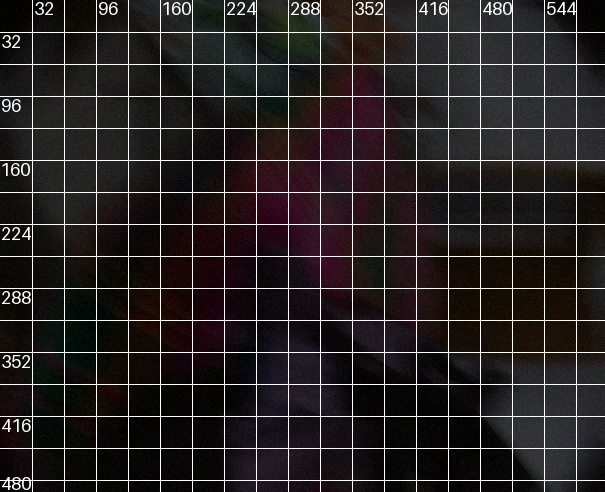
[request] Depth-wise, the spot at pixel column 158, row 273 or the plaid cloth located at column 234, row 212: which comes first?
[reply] The spot at pixel column 158, row 273
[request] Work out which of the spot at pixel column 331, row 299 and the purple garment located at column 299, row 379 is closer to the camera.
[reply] The purple garment located at column 299, row 379
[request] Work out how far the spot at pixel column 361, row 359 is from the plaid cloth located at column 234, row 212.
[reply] 105 millimetres
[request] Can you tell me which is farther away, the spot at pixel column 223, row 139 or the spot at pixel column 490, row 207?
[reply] The spot at pixel column 490, row 207
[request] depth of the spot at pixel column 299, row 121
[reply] 170 millimetres
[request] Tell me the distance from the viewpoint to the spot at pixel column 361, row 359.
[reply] 88 millimetres
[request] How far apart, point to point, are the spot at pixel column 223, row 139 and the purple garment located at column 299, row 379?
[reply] 154 millimetres
